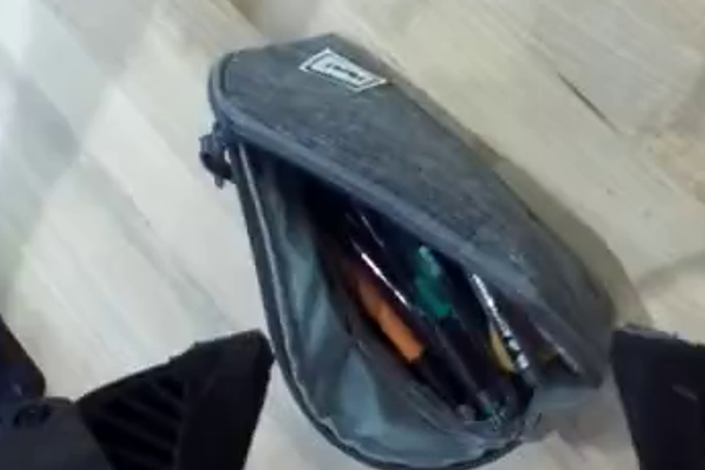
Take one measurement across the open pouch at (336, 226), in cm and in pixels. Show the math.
Real size ≈ 20.6 cm
Edges: (206, 89), (532, 431)
Size in pixels = √((532 - 206)² + (431 - 89)²) = 472 px
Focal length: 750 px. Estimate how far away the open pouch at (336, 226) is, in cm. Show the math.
Depth = focal length × real size / size in pixels = 750 × 20.6 / 472 = 32.7 cm
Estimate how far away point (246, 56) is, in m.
0.351
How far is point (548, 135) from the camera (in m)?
0.351
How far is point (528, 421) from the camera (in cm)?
32.8
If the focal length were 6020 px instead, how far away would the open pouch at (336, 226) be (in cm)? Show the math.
Depth = focal length × real size / size in pixels = 6020 × 20.6 / 472 = 262.7 cm
